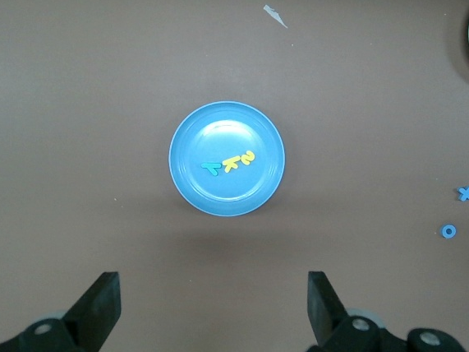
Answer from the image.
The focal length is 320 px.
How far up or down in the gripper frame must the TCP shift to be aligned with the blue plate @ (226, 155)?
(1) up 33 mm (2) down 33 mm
1
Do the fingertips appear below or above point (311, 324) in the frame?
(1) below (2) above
2
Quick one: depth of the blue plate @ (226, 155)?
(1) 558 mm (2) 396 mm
1
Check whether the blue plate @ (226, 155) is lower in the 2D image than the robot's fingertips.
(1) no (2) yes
1
